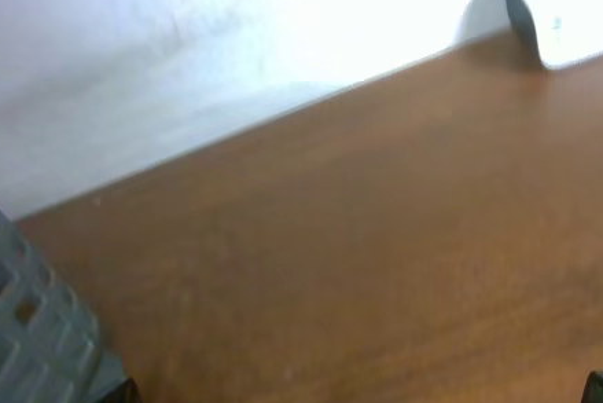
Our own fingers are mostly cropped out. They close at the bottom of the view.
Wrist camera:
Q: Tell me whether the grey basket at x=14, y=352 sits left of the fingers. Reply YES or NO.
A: YES.
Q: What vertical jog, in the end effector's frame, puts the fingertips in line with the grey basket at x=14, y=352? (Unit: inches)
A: down 3.4
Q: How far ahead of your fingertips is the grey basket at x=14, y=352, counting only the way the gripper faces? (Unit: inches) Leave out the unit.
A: 4.6
